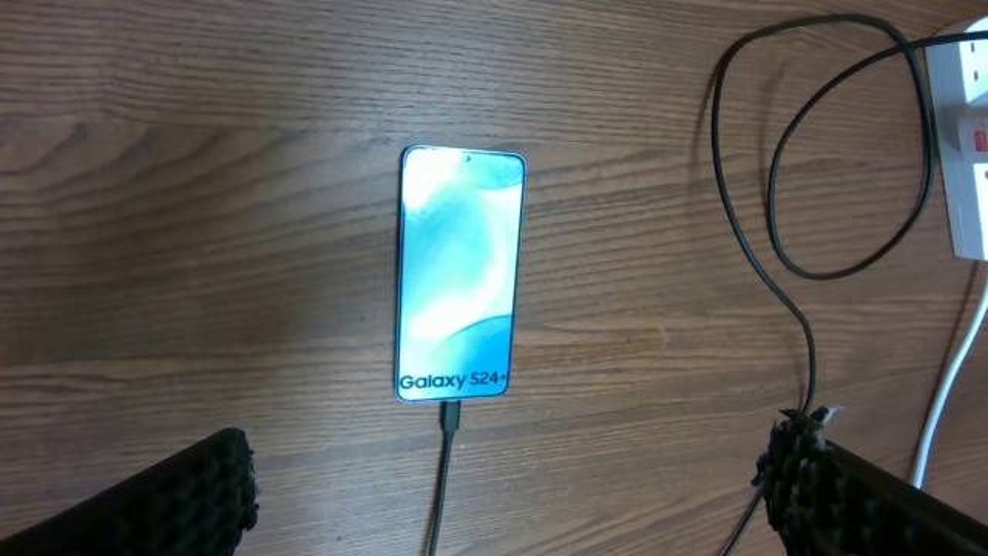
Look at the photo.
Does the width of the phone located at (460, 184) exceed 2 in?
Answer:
yes
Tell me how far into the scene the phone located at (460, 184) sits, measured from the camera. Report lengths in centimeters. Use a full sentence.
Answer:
The camera sees the phone located at (460, 184) at a depth of 29.9 cm.
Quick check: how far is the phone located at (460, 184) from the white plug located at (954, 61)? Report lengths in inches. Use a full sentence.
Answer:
The distance of the phone located at (460, 184) from the white plug located at (954, 61) is about 15.8 in.
